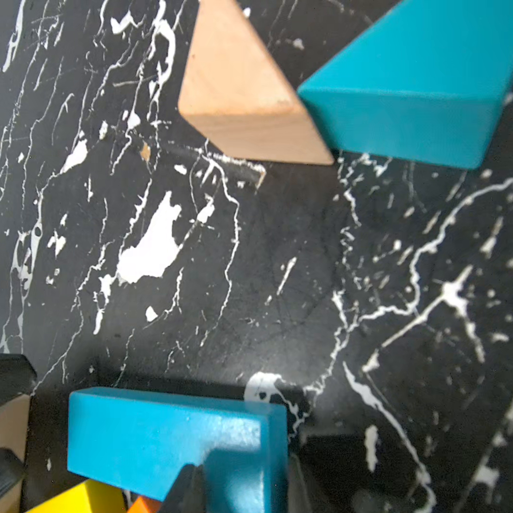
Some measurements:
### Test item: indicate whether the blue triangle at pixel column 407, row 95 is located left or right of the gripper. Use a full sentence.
Relative to the end effector, the blue triangle at pixel column 407, row 95 falls on the right.

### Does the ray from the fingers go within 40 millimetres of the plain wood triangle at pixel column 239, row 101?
No.

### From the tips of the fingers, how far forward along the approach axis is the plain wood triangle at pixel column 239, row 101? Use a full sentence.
The along-axis distance from the fingertips to the plain wood triangle at pixel column 239, row 101 works out to 34 millimetres.

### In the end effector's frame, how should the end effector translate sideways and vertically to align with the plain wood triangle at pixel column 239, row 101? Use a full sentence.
Aligning the claw with the plain wood triangle at pixel column 239, row 101 in the gripper frame takes 3 millimetres left and 92 millimetres up.

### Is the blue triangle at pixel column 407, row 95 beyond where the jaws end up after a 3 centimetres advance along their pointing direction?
No.

